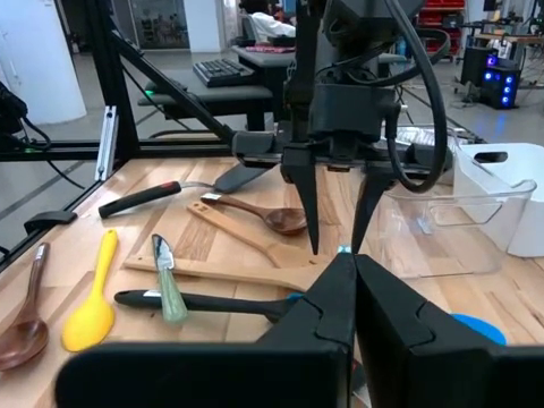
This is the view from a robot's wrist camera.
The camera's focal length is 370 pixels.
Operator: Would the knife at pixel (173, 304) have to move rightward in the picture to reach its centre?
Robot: yes
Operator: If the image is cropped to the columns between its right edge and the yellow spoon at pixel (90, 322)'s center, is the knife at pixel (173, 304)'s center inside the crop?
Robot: yes
